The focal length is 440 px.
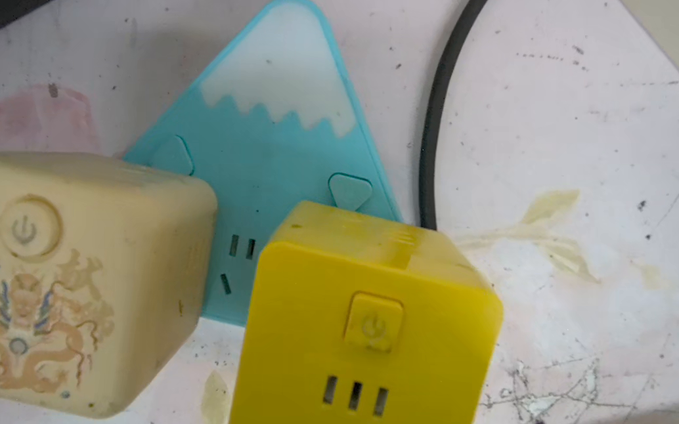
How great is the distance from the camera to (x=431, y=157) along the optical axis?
197 mm

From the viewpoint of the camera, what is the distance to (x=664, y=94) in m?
0.210

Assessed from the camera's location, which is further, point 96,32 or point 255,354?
point 96,32

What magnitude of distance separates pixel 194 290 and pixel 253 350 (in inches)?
2.05

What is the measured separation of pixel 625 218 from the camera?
0.205 metres

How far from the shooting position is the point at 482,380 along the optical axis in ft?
0.347

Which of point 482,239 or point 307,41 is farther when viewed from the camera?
point 482,239

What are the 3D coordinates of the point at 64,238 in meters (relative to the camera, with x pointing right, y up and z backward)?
(-0.066, -0.006, -0.105)

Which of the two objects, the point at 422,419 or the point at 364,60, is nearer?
the point at 422,419

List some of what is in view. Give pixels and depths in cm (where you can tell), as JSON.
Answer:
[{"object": "black cable", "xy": [428, 155]}, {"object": "teal mountain-shaped socket", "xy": [281, 100], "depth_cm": 15.8}, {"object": "yellow cube plug", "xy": [363, 361], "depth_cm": 10.5}, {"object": "cream dragon cube", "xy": [58, 285], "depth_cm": 10.6}]

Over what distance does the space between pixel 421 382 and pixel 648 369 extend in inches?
6.12

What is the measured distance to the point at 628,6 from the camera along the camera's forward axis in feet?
0.691

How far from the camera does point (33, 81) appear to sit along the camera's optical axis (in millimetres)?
202

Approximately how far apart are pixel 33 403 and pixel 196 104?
0.322 feet

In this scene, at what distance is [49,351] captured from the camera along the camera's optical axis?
0.354 ft

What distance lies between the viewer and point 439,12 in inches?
8.26

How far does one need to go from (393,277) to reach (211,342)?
12.4 cm

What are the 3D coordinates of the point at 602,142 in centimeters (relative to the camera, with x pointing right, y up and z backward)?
(12.3, 3.1, -20.7)
